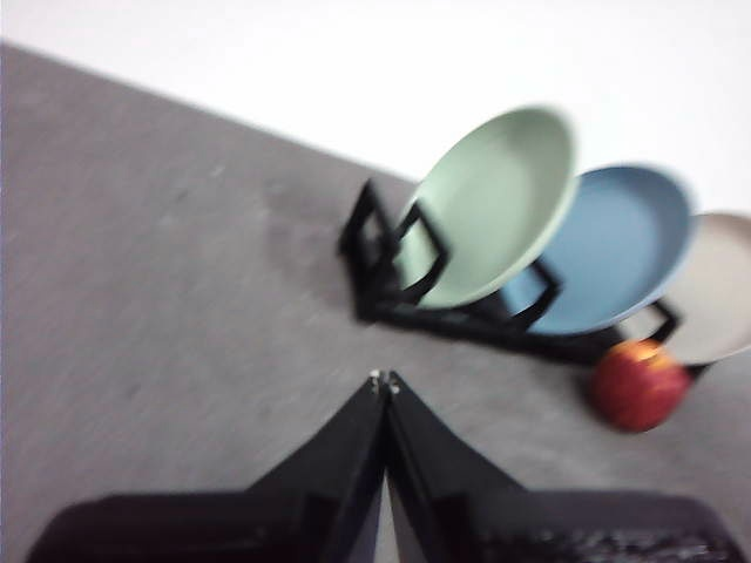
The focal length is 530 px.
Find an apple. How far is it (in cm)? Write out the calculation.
Position in the image: (640, 384)
Edges: (604, 416), (667, 354)
Apparent span = √((667 - 604)² + (416 - 354)²) = 88 px
Real span ≈ 7.3 cm
Depth = focal length × real span / apparent span = 530 × 7.3 / 88 = 44.0 cm
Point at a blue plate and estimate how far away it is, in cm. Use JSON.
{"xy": [618, 245], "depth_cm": 51.3}
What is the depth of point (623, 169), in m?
0.54
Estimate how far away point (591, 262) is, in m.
0.52
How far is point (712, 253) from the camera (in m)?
0.61
